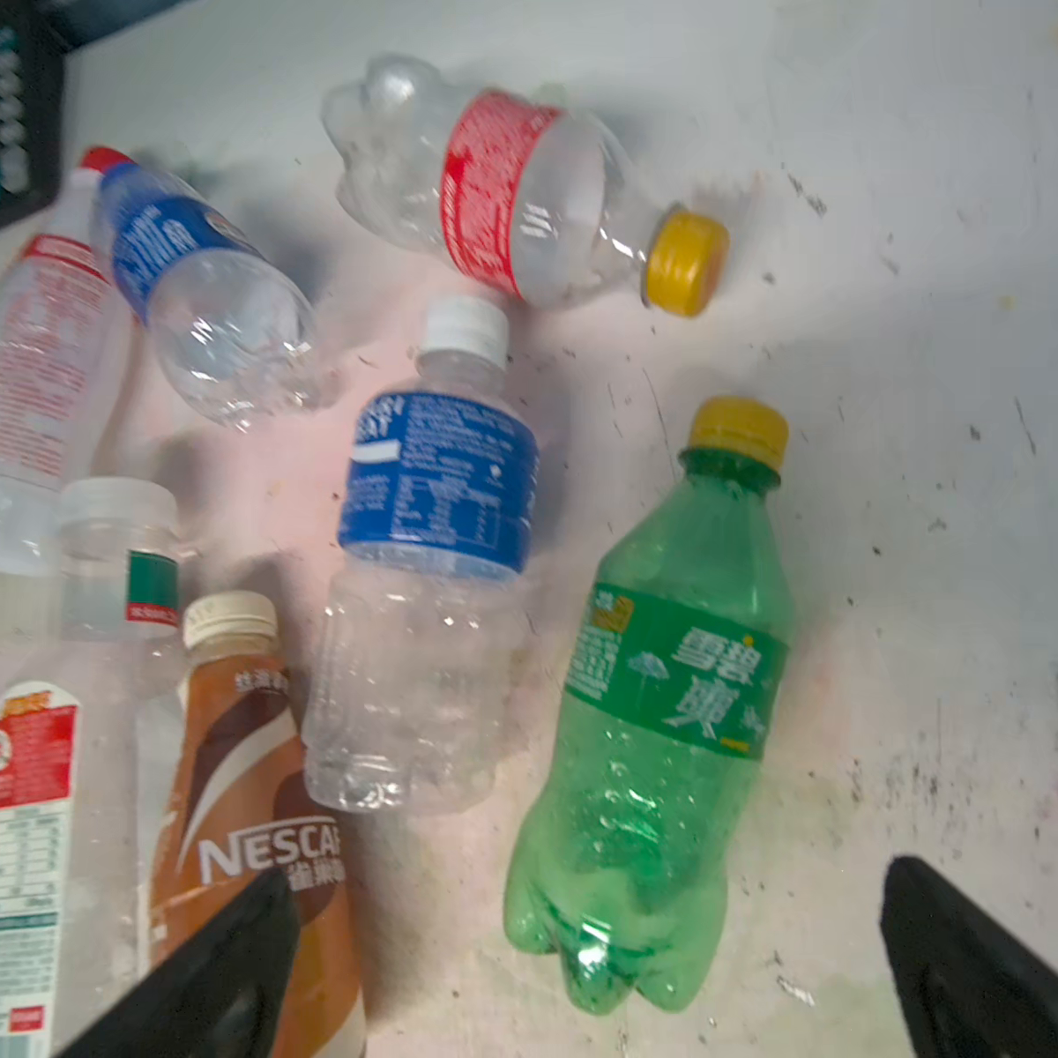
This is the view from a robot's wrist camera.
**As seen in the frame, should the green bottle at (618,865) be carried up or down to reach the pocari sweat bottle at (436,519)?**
up

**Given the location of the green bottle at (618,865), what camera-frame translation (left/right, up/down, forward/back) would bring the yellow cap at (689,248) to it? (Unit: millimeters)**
25 left, 167 down, 38 back

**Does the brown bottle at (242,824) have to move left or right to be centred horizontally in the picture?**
right

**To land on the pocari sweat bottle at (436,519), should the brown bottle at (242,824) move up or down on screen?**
up

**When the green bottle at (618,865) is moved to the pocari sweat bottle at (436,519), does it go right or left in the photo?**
left

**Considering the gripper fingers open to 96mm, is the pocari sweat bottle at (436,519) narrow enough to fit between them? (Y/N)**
Y

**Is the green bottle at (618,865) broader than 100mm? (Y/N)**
N

